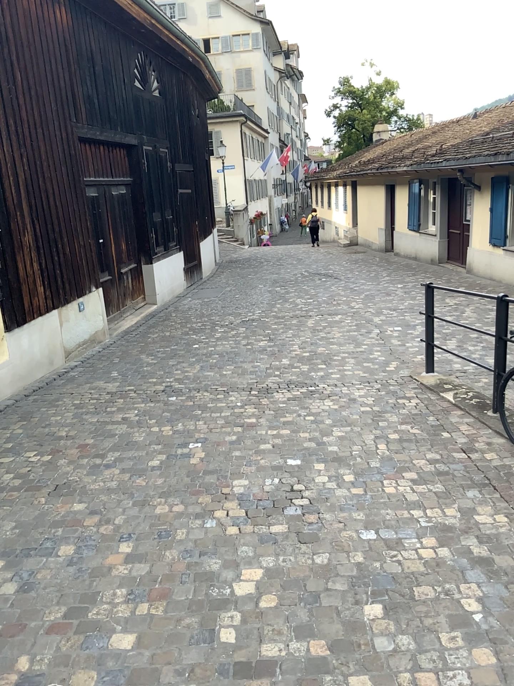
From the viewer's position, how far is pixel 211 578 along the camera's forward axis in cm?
269

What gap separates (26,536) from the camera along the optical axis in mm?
3186

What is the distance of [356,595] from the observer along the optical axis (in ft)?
8.25

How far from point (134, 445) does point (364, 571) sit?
2306mm

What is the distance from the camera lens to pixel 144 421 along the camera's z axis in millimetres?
4988

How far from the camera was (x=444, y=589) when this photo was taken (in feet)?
8.25

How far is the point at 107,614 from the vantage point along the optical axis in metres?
2.48

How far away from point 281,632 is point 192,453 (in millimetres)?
2038

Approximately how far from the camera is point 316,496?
137 inches

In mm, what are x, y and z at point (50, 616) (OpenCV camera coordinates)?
(-890, 1219, 2479)

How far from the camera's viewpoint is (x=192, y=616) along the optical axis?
8.00 ft

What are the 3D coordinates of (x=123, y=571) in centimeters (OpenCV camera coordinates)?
(-65, 116, 281)

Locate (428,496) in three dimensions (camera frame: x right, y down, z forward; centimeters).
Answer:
(102, 95, 338)

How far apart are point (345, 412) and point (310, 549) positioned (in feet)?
6.90

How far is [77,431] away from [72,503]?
1.36m

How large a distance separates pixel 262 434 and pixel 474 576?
7.12 ft

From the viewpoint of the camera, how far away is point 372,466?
3.84 metres
